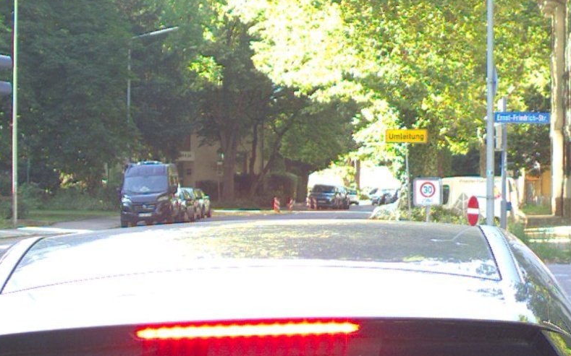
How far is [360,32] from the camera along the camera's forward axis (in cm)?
7569

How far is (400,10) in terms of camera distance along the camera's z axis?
63171 mm

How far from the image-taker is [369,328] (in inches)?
164

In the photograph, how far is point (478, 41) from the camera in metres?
64.9

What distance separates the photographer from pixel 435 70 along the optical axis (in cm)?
6285

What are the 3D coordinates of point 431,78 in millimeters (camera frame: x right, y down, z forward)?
(3699, -2518, 62678)

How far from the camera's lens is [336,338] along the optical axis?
4.03 metres

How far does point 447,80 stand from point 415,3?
87.6 inches

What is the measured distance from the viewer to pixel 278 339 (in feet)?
13.2

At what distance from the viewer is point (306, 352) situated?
399 centimetres

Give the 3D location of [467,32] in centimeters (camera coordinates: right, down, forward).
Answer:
(491, -393, 6710)

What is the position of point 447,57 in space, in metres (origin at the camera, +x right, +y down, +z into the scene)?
(4.21, -3.12, 64.24)

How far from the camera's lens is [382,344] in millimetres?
3975
